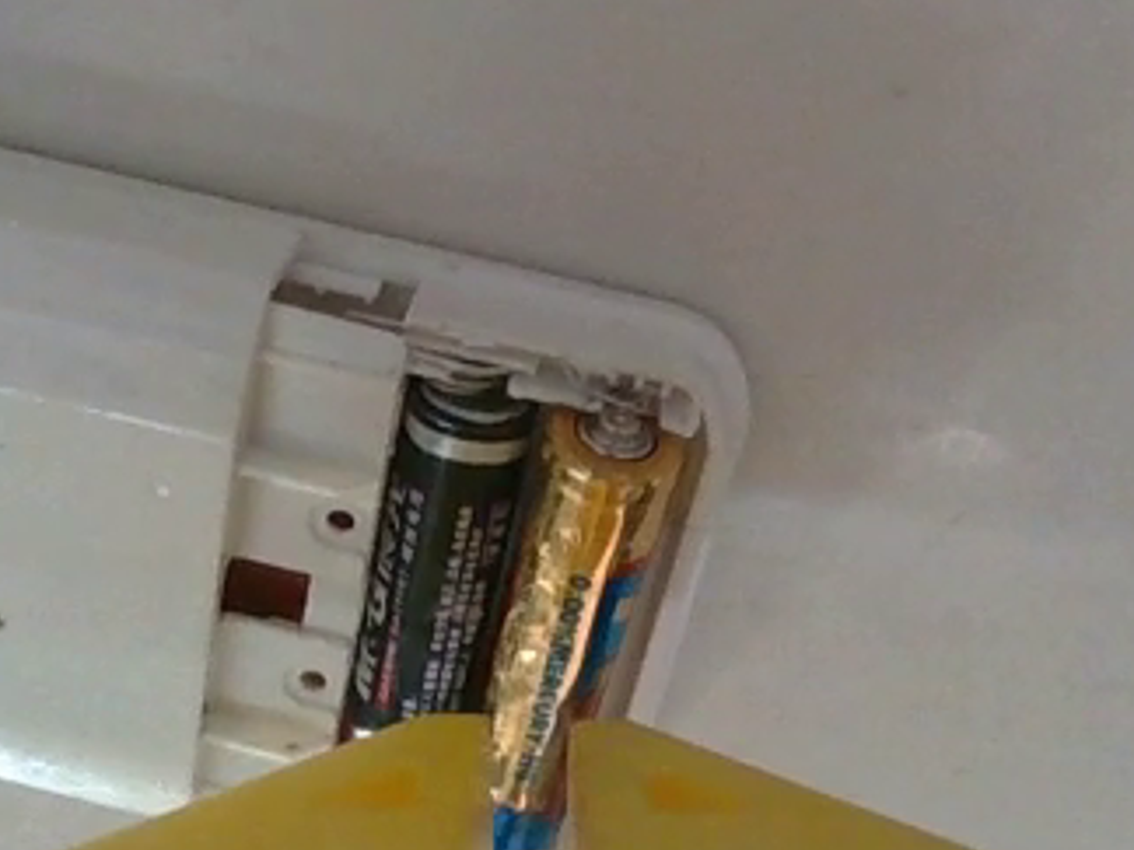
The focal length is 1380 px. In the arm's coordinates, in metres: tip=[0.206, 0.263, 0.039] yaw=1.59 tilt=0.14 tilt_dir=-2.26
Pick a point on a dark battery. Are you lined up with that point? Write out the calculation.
Dark battery: at (463, 431)
Spot straight below the gripper: (551, 670)
Error right in the picture ≈ -0.007 m
Error up in the picture ≈ 0.020 m
Picture right, in the arm's axes = (cos(yaw), sin(yaw)) = (cos(1.59), sin(1.59)) = (-0.019, 1.000)
Picture up, in the arm's axes = (-sin(yaw), cos(yaw)) = (-1.000, -0.019)
Move = error right × picture right + error up × picture up = -0.007 × (-0.019, 1.000) + 0.020 × (-1.000, -0.019) = (-0.020, -0.007) m
New position = tip + move = (0.206, 0.263) + (-0.020, -0.007) = (0.186, 0.256) m
Distance to move = √((-0.020)² + (-0.007)²) = 0.021 m
Lined up (within 0.02 m)? 0.021 ≥ 0.02, so no
